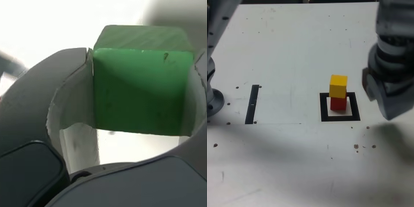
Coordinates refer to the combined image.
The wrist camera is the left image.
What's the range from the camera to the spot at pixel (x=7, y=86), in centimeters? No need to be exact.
25 centimeters

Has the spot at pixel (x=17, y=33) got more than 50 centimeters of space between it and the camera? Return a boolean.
false

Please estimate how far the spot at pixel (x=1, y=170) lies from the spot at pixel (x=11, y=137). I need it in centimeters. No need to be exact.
1 centimeter

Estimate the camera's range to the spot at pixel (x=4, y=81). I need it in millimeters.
250 millimeters

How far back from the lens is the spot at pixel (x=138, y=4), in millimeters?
200 millimeters

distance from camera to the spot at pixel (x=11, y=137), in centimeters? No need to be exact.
8 centimeters

